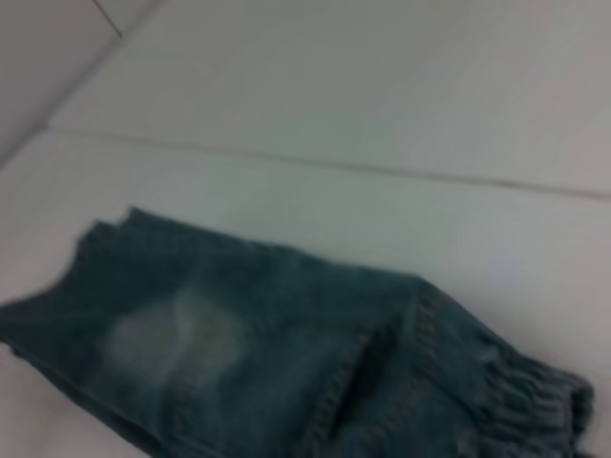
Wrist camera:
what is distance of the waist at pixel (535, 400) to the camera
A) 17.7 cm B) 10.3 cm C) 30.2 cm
C) 30.2 cm
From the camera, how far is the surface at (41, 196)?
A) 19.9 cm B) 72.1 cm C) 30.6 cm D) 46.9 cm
B) 72.1 cm
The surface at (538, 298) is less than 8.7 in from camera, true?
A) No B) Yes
A) No
